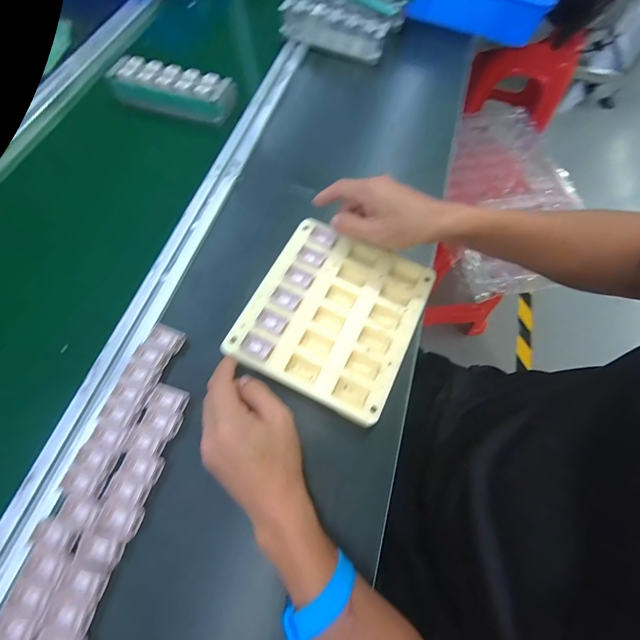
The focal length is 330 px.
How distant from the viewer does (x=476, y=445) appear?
1.110 feet

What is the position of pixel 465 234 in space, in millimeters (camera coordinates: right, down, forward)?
(152, -90, 347)

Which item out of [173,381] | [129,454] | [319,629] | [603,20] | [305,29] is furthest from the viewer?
[603,20]

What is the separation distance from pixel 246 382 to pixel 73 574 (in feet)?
0.691

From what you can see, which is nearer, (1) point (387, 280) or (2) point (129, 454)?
(2) point (129, 454)

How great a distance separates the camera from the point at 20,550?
28.5 cm

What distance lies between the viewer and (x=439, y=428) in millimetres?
378

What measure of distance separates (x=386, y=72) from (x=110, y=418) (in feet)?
2.481

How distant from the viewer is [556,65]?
3.916ft

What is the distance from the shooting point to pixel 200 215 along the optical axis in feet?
1.492

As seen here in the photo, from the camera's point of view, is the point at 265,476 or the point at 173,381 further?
the point at 173,381

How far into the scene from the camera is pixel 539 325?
1169mm

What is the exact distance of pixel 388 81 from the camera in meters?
0.672

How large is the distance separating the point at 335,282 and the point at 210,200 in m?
0.222

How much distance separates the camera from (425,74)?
0.655 meters

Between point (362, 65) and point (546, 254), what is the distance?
529 millimetres

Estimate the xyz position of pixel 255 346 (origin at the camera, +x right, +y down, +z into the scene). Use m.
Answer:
(-0.068, 0.028, 0.351)

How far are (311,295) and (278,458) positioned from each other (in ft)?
0.590

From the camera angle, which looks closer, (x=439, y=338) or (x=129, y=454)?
(x=129, y=454)

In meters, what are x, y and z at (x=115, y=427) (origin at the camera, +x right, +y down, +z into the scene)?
(-0.203, 0.107, 0.329)

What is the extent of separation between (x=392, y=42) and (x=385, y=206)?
20.39 inches

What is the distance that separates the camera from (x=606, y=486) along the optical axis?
213 mm

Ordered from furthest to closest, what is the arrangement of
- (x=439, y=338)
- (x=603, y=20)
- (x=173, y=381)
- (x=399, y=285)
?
(x=603, y=20) > (x=439, y=338) > (x=399, y=285) > (x=173, y=381)
